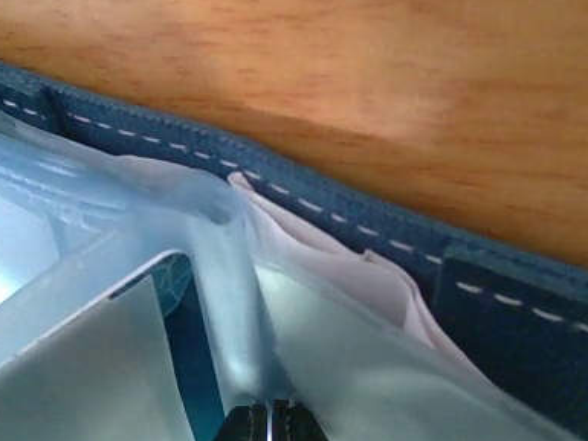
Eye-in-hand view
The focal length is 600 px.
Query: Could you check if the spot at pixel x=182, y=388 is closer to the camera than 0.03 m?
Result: nope
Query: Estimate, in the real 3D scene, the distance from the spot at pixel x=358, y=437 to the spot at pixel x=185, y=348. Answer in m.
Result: around 0.023 m
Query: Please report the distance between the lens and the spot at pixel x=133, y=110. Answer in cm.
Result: around 6.2 cm
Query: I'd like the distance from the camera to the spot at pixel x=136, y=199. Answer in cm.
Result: around 6.0 cm
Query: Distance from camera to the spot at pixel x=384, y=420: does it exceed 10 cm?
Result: nope
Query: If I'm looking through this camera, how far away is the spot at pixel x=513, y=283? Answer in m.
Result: around 0.050 m
